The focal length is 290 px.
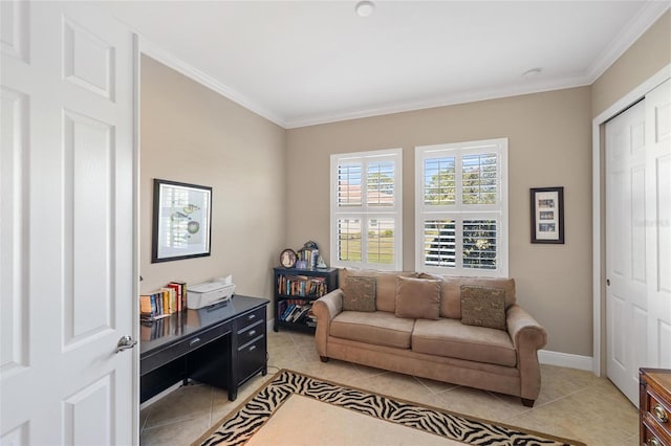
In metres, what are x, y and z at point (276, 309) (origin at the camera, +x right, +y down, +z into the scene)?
(-0.80, 1.17, 3.98)

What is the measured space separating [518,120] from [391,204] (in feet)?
5.43

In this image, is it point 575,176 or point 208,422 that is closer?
point 208,422

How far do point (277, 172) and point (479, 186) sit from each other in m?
2.63

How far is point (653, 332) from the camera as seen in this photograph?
2164 mm

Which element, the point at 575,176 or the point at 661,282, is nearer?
the point at 661,282

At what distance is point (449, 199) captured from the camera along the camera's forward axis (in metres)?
3.50

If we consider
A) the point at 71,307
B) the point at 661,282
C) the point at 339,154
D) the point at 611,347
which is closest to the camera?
the point at 71,307

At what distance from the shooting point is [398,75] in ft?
9.73

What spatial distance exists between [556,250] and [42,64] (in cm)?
402

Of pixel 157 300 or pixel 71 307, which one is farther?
pixel 157 300

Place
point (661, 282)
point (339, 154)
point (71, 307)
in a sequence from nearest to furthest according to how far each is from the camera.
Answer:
point (71, 307)
point (661, 282)
point (339, 154)

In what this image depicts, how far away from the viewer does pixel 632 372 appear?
2.39 metres

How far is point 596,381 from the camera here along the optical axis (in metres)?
2.72

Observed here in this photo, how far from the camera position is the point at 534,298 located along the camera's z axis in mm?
3148

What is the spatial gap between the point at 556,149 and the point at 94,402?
13.4ft

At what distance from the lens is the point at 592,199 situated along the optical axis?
2.90m

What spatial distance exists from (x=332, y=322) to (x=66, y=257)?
2321 mm

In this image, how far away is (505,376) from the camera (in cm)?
240

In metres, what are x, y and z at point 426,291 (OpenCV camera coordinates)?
(0.94, 0.71, 3.05)

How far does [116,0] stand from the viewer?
6.23 ft

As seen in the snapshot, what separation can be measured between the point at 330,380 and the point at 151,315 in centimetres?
165

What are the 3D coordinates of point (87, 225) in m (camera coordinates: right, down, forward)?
(-1.03, 0.01, 1.22)
